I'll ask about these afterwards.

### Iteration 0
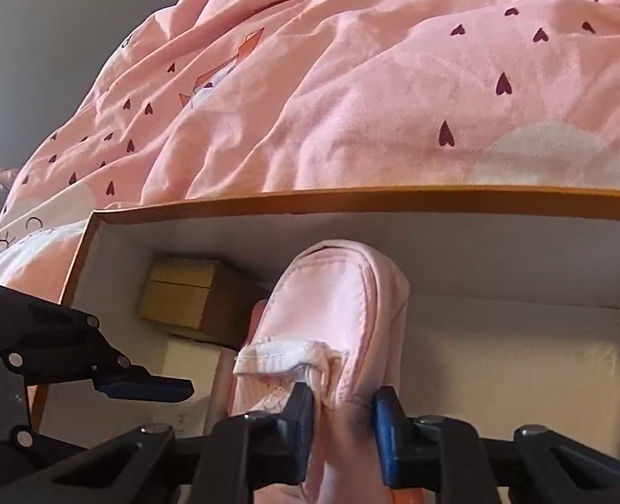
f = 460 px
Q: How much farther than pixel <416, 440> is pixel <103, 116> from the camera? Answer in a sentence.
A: Pixel <103, 116> is 42.6 cm farther back.

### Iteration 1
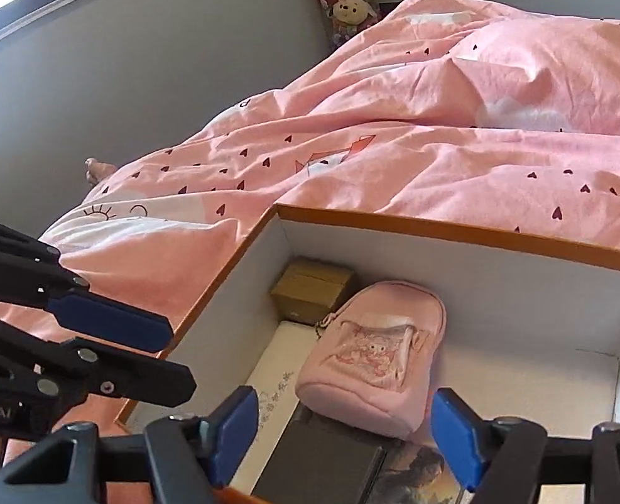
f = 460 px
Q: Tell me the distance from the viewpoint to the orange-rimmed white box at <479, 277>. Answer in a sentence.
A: It's about 32.9 cm away.
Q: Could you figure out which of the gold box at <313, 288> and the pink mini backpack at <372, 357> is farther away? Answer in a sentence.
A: It would be the gold box.
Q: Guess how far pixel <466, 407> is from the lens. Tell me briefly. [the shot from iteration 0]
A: About 22.2 cm.
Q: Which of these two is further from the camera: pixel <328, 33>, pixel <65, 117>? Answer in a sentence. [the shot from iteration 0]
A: Pixel <65, 117> is the more distant one.
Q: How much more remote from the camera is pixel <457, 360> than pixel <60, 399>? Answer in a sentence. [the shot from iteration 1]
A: It's 23.3 cm deeper.
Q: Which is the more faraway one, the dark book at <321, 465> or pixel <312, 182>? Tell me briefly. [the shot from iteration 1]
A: pixel <312, 182>
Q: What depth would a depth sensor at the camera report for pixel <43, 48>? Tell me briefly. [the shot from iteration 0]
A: Approximately 118.7 cm.
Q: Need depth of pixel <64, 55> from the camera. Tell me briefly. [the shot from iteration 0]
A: Estimated at 124.8 cm.
